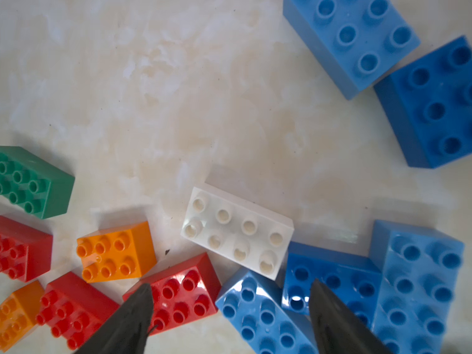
Operator: Pushing it away from the image centre, which direction does the orange brick at 116,251 go: right or left?
Robot: Left.
Operator: To close the horizontal gap between the light blue brick at 358,36 and the gripper by moving only the light blue brick at 358,36, should it be shifted right or left?
Robot: Left.
Operator: Which side of the orange brick at 116,251, left or right from the camera's view, is farther from the light blue brick at 358,36 for a hand to reach in?
Robot: Left.
Operator: Camera's-eye view: which sideways move, left or right, would carry the gripper clear of the green brick at 37,187?
Robot: Right.
Operator: Which edge of the image, right or left, is the gripper closer to than the green brick at 37,187 is?
Robot: Right.
